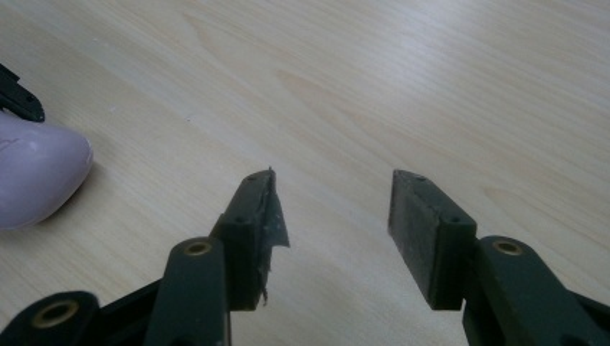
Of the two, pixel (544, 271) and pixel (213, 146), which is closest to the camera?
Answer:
pixel (544, 271)
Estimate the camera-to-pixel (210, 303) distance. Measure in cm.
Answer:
5.3 cm
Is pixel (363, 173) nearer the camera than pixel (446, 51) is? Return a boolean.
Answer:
true
